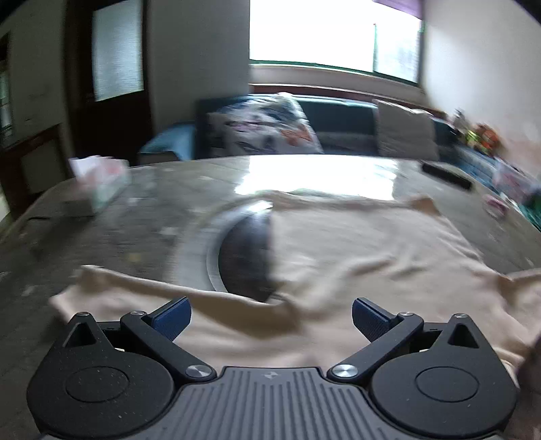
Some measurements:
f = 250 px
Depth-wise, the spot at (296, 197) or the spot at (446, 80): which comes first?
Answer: The spot at (296, 197) is closer to the camera.
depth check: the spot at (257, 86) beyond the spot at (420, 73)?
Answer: no
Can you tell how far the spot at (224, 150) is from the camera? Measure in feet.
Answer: Depth: 4.6 feet.
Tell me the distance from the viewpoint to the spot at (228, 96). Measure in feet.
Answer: I'd estimate 5.4 feet.
